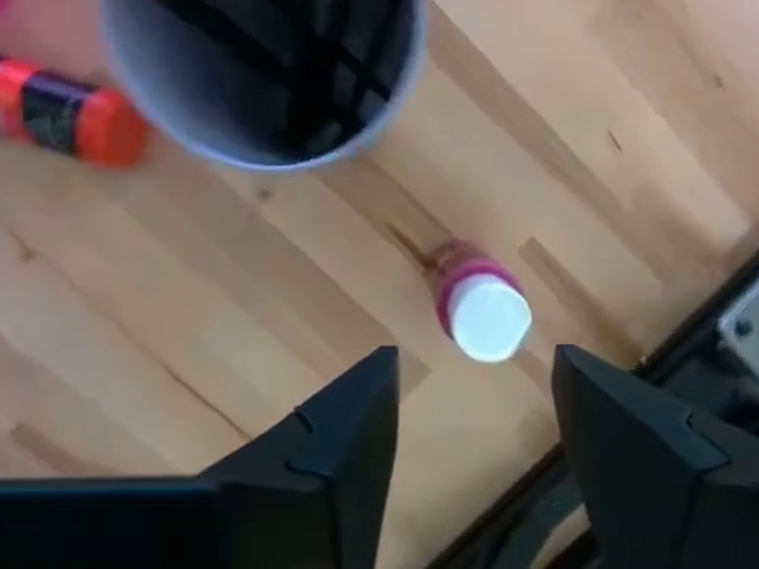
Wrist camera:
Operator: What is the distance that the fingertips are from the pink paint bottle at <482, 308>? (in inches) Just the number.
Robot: 2.4
